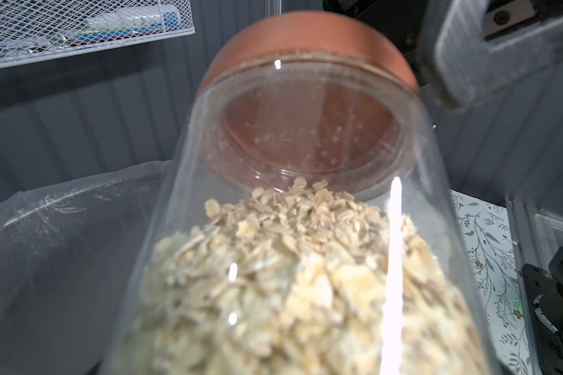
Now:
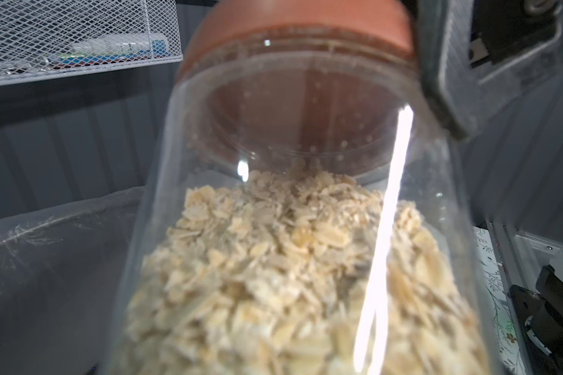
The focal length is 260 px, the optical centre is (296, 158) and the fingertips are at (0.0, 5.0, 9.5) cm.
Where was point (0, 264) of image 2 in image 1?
[35, 229]
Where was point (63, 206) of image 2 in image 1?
[85, 178]
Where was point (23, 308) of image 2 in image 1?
[57, 266]
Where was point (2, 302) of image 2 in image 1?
[40, 261]
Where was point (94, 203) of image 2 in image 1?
[112, 177]
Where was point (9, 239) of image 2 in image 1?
[40, 207]
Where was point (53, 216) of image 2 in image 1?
[77, 188]
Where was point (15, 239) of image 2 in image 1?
[45, 207]
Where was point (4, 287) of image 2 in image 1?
[40, 248]
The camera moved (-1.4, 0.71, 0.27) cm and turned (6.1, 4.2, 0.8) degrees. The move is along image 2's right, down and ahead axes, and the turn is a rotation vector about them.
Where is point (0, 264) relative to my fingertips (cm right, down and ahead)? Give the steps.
In image 1: (35, 229)
Lens distortion: small
With the camera's turn undone = (35, 229) rotated by (-6.1, -4.2, -0.8) degrees = (-17, 272)
Parallax in x = -17 − 0 = -17 px
Pixels from centre = -17 − 296 = -313 px
Depth = (focal length × move right − pixels from centre × move ahead) ÷ parallax = (260 × (-1.4) − (-313) × 0.27) ÷ (-17) = (-364 − (-84.51)) ÷ (-17) = -279.49 ÷ (-17) = 16.4 cm
Right of the camera ≈ -18.7 cm
Down from the camera ≈ 6.3 cm
Offset = (right, down, depth) − fingertips = (-18.7, 6.3, 16.4) − (0.0, 5.0, 9.5) = (-18.7, 1.3, 6.9) cm
Would closing now pinch that exact spot? no
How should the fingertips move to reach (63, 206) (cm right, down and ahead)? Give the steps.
In image 1: (85, 178)
Lens distortion: small
With the camera's turn undone = (85, 178) rotated by (-6.1, -4.2, -0.8) degrees = (48, 212)
Parallax in x = 48 − 63 = -15 px
Pixels from centre = 48 − 296 = -248 px
Depth = (focal length × move right − pixels from centre × move ahead) ÷ parallax = (260 × (-1.4) − (-248) × 0.27) ÷ (-15) = (-364 − (-66.96)) ÷ (-15) = -297.04 ÷ (-15) = 19.8 cm
Right of the camera ≈ -17.8 cm
Down from the camera ≈ 3.4 cm
Offset = (right, down, depth) − fingertips = (-17.8, 3.4, 19.8) − (0.0, 5.0, 9.5) = (-17.8, -1.6, 10.3) cm
Would closing now pinch that exact spot? no
